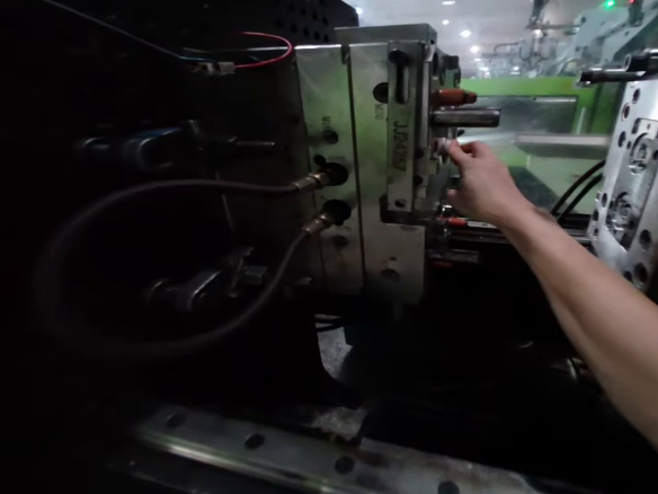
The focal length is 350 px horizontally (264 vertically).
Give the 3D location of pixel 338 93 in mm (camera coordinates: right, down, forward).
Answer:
(6, -178, 293)

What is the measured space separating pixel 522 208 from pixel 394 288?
0.195 meters

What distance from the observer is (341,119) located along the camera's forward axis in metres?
0.306

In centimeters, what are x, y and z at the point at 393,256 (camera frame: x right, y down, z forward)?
(7.0, 1.4, 38.6)

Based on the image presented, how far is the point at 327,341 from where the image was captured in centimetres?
205.0

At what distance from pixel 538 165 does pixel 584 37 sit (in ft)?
7.474

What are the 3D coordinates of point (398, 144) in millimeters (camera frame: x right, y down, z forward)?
(59, -115, 287)

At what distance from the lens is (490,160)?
1.072ft

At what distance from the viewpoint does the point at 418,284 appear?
1.289ft

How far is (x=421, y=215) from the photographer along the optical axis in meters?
0.365

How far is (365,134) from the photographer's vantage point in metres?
0.306

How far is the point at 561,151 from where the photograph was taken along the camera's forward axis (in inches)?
39.80

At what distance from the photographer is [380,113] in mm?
287

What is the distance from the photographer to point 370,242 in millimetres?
388
